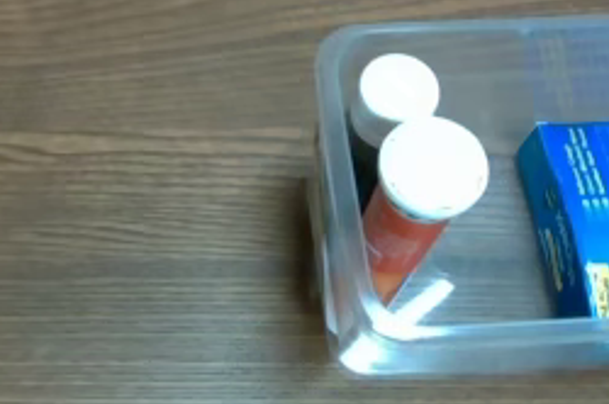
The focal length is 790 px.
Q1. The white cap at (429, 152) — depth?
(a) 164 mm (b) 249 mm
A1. (b)

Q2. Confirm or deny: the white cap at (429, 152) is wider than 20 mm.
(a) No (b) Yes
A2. (b)

